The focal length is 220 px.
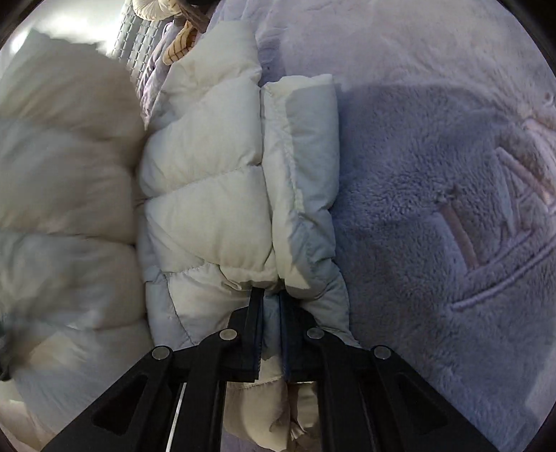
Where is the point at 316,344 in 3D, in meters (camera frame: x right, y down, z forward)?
(0.014, 0.040, 0.066)

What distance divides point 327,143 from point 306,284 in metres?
0.07

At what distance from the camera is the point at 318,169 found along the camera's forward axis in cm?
9.6

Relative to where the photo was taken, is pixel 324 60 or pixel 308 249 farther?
pixel 324 60

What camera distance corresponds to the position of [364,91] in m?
0.09

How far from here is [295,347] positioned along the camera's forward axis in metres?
0.07

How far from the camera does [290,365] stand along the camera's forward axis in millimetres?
62

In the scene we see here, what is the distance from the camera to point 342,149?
105mm

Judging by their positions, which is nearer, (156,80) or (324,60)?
(324,60)

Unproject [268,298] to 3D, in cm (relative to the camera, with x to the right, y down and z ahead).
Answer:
(-0.4, 3.3, 9.8)

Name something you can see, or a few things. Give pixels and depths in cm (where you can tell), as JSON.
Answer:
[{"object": "bed cover", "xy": [435, 214], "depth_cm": 6.8}, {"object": "jacket", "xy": [207, 192]}]

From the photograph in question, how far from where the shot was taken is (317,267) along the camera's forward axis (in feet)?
0.30

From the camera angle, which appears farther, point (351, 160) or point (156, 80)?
point (156, 80)

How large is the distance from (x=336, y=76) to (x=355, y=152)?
0.06m

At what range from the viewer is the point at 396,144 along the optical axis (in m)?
0.08

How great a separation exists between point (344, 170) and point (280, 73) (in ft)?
0.36

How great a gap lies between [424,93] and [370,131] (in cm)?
3.4

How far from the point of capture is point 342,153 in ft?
0.34
